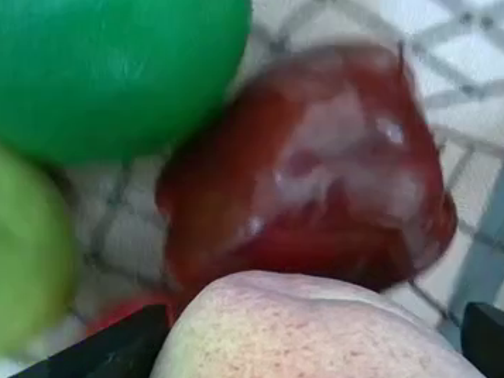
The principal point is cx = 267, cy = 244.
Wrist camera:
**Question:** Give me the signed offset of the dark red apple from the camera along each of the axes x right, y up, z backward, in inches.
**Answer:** (0.4, 0.7, -4.5)

